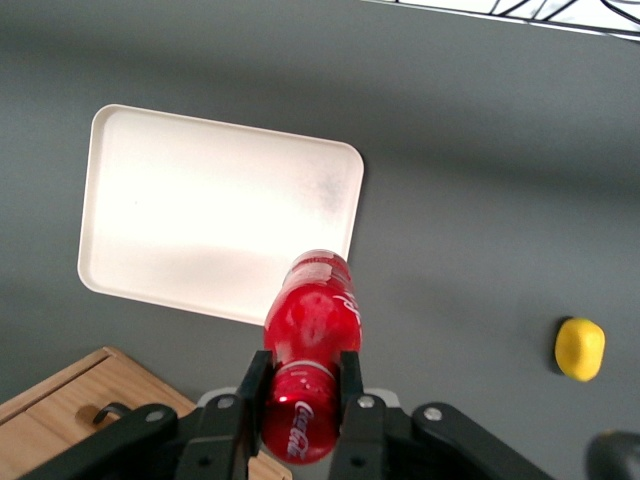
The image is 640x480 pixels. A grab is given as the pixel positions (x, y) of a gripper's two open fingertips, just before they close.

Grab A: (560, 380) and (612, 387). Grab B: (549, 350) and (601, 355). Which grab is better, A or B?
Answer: B

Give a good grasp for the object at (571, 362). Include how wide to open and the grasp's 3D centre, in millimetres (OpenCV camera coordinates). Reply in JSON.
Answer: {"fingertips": [[544, 347], [606, 357]], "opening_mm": 82, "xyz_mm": [337, 152, 515]}

